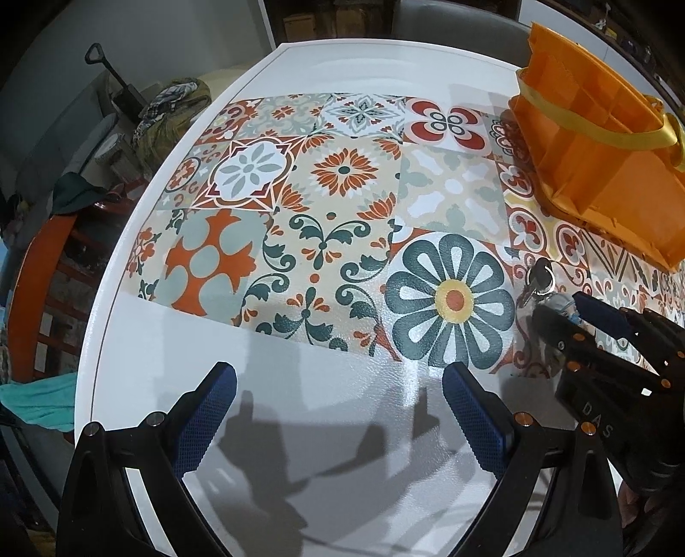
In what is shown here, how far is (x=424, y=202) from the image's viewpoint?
7.29 inches

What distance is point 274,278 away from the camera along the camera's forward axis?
175mm

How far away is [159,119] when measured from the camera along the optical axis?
0.70 m

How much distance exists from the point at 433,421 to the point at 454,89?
1.250 feet

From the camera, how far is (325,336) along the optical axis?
0.16 metres

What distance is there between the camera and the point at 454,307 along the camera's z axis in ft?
0.51

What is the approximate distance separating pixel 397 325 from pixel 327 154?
6.35 inches

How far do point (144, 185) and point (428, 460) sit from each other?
1.56m

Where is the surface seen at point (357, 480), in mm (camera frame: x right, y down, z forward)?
(11, 112, 127)

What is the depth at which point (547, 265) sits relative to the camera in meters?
0.15

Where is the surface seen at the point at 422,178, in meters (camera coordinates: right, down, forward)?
(0.068, -0.093, 0.194)

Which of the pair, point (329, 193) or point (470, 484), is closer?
point (470, 484)

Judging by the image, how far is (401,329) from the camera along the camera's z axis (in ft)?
0.51

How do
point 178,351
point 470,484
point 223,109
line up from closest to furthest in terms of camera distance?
1. point 470,484
2. point 178,351
3. point 223,109

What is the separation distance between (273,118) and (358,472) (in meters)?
0.34

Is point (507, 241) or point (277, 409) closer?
point (277, 409)

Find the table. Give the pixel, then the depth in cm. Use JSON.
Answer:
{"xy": [299, 69], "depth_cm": 30.5}

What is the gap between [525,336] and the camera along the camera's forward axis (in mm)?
143
